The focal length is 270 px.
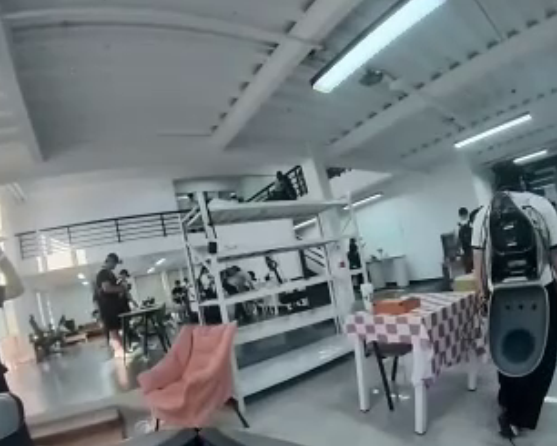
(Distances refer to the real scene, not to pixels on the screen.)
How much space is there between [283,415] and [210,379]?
78.2 centimetres

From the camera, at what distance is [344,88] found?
290.7 cm

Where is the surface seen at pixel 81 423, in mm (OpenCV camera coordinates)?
(-1533, 1571, 1424)

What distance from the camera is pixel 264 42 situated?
205.3cm

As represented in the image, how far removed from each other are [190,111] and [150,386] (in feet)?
8.185

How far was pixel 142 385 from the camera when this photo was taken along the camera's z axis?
157.0cm

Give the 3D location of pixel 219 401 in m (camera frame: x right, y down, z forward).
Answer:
(-0.356, 1.198, 1.568)

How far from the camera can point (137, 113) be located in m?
2.289

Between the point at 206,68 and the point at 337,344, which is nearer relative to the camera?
the point at 206,68

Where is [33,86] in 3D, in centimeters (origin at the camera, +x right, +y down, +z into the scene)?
(-162.6, -110.6, 145.0)

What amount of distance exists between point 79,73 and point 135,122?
81.7 cm

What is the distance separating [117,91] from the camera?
6.380 ft

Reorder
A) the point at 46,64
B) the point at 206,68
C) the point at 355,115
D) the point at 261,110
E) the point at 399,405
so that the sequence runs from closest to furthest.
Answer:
the point at 46,64 < the point at 399,405 < the point at 206,68 < the point at 261,110 < the point at 355,115

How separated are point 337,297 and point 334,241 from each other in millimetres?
755

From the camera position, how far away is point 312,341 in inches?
129.88

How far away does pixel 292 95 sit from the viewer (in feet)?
9.285

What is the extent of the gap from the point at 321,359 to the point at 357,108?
9.326 feet

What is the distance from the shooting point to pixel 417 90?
121.22 inches

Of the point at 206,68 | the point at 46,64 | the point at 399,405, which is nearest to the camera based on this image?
the point at 46,64

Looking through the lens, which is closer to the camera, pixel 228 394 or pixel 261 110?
pixel 228 394

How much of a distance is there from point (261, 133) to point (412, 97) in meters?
1.812

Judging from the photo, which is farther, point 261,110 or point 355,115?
point 355,115

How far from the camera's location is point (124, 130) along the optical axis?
7.927 ft
